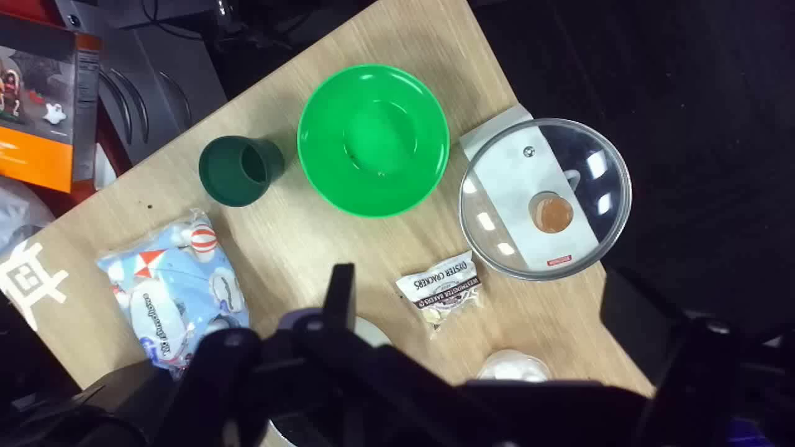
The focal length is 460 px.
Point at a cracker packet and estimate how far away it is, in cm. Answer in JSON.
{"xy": [441, 288], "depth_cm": 56.0}
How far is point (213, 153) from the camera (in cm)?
48.5
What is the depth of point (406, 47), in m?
0.505
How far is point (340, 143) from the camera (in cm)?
53.3
